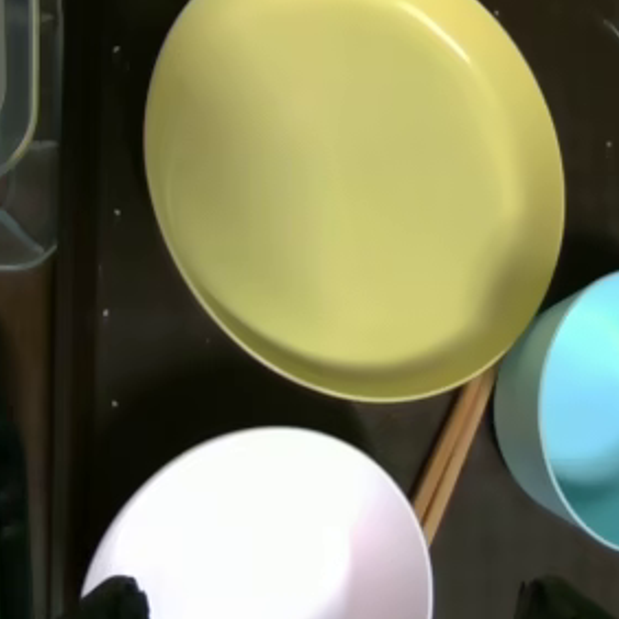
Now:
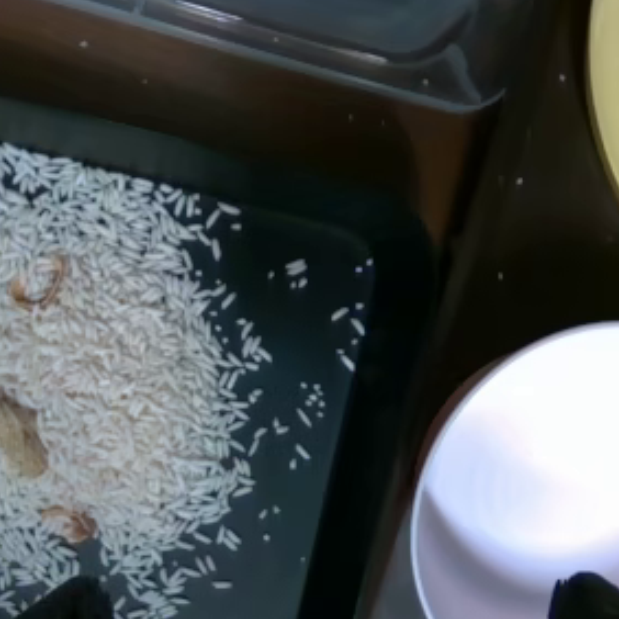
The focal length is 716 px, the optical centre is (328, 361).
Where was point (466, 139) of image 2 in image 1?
[43, 287]
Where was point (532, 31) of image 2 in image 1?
[76, 181]
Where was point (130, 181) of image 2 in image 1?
out of view
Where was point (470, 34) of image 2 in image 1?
[15, 193]
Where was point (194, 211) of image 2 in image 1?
out of view
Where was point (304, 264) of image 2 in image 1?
out of view
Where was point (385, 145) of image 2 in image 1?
out of view
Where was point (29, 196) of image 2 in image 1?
out of view
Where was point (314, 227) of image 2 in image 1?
out of view
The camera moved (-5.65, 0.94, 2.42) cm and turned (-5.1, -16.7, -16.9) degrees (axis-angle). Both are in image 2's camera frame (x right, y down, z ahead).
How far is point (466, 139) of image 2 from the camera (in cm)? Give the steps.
Match in image 1: (43, 287)
Lens distortion: small
With the camera's turn undone = (43, 287) rotated by (5.1, 16.7, 16.9) degrees = (300, 182)
Shift in x = 300 - 466 = -166 px
Pixels from centre = 300 - 328 = -28 px
Depth = (focal length · move right - pixels from centre · move ahead) / shift = (716 · (-5.65) - (-28) · 2.42) / (-166) = (-4045.4 - (-67.76)) / (-166) = -3977.64 / (-166) = 24.0 cm
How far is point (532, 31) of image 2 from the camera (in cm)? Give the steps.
Match in image 1: (76, 181)
Lens distortion: small
With the camera's turn undone = (76, 181) rotated by (5.1, 16.7, 16.9) degrees = (358, 87)
Shift in x = 358 - 532 = -174 px
Pixels from centre = 358 - 328 = 30 px
Depth = (focal length · move right - pixels from centre · move ahead) / shift = (716 · (-5.65) - 30 · 2.42) / (-174) = (-4045.4 - 72.6) / (-174) = -4118 / (-174) = 23.7 cm
